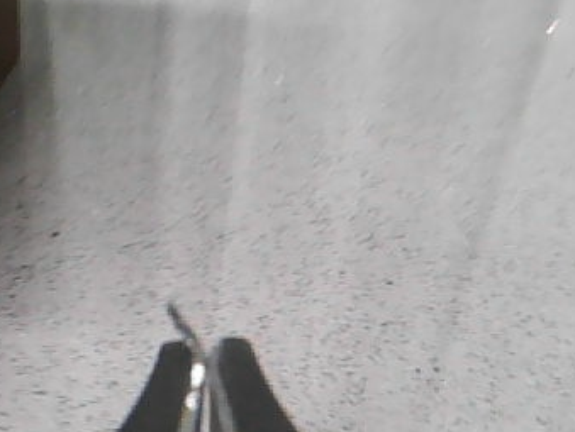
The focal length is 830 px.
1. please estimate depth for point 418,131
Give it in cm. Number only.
47.2
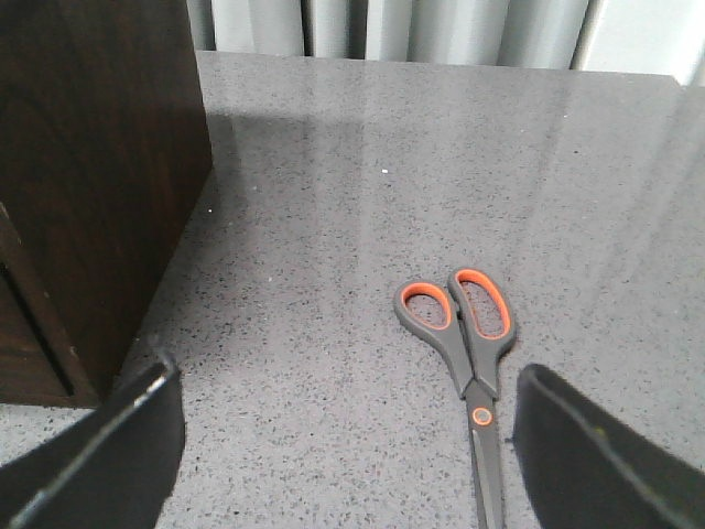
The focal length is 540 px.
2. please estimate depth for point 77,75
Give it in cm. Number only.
25.4
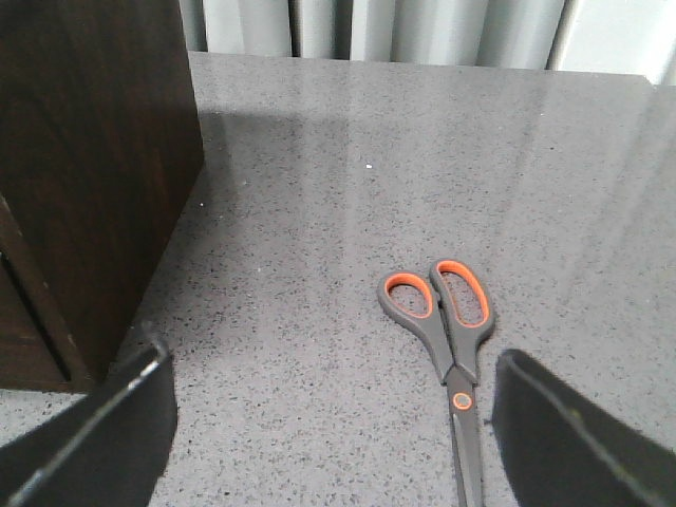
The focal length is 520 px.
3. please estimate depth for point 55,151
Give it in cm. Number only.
24.3
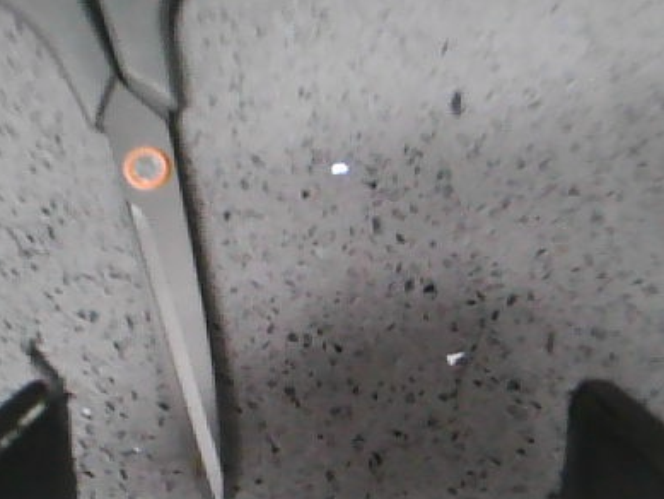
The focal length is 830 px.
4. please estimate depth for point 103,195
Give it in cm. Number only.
21.1
